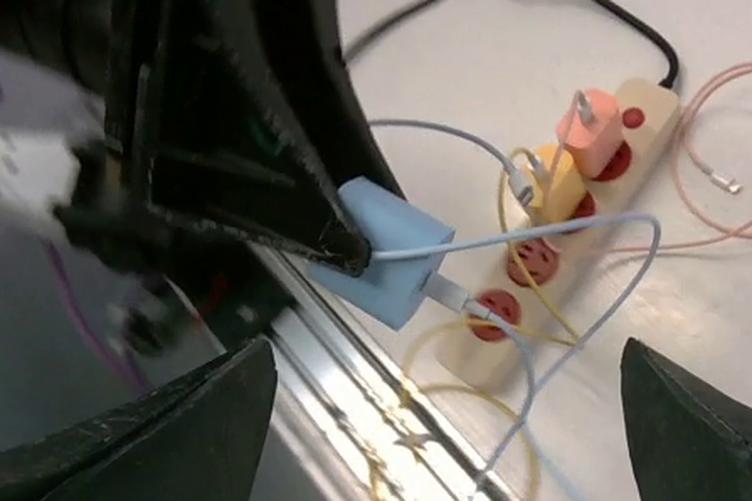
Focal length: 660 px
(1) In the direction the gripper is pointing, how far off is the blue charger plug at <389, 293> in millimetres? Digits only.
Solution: 66
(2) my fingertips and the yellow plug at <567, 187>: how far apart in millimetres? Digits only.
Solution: 298
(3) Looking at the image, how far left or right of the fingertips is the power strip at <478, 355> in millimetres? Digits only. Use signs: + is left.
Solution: -11
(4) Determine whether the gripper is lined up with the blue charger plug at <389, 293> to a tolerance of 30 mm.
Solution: no
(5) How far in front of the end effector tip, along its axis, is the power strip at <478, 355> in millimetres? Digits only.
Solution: 166
